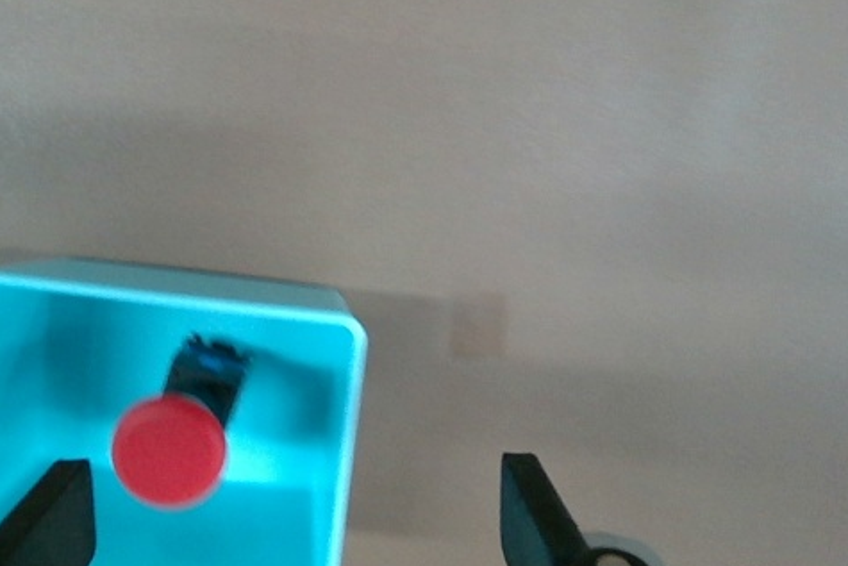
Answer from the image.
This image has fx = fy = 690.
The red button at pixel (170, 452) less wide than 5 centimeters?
Yes.
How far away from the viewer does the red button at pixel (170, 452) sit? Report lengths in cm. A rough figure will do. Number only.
22
